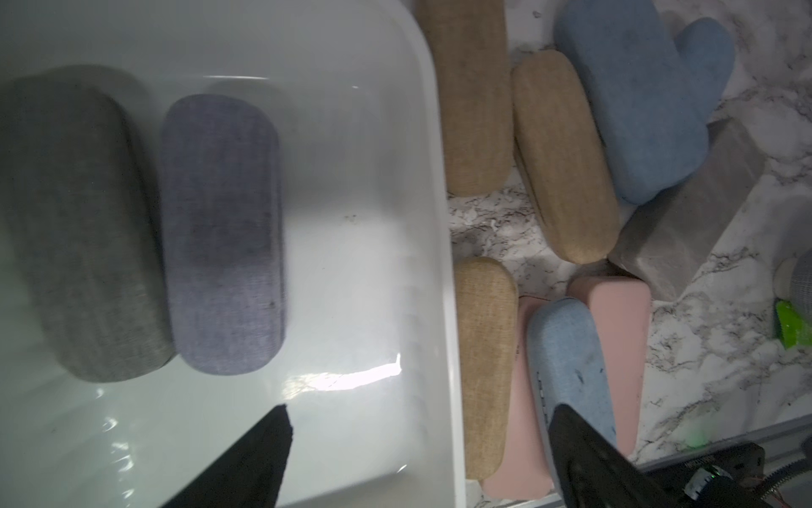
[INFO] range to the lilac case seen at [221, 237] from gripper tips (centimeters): 14.1
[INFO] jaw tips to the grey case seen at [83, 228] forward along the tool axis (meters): 0.076
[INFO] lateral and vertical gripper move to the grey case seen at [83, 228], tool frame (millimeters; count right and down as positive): (-173, -34)
